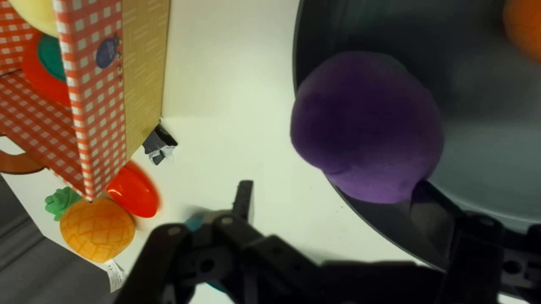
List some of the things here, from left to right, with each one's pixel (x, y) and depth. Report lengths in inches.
1. teal object: [49, 51]; 8.0 in
2. teal object: [57, 203]; 18.7 in
3. orange plush pineapple: [98, 230]; 16.6 in
4. red checkered box: [110, 113]; 8.5 in
5. purple plush toy: [360, 118]; 5.4 in
6. dark gray round tray: [487, 92]; 6.5 in

